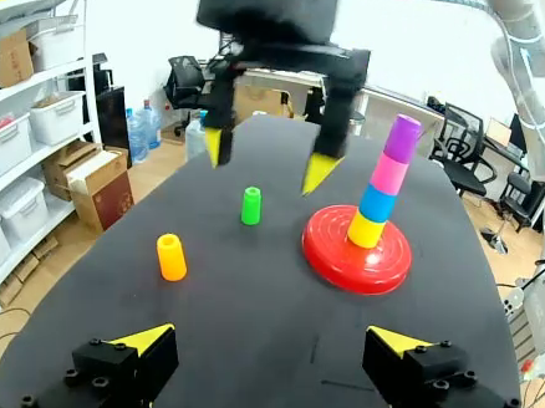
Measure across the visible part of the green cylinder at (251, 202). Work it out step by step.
True size ~ 5.8 cm
Endpoints: (251, 187), (251, 224)
Size in the image = 224 - 187 = 37 px
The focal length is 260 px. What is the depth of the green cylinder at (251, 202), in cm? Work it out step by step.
Depth = focal length * true size / size in the image = 260 * 5.8 / 37 = 40.8 cm
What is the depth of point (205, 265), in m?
0.338
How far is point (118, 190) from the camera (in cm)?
137.3
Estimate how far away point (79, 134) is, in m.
1.122
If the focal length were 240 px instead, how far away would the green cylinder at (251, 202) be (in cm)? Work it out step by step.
Depth = focal length * true size / size in the image = 240 * 5.8 / 37 = 37.6 cm
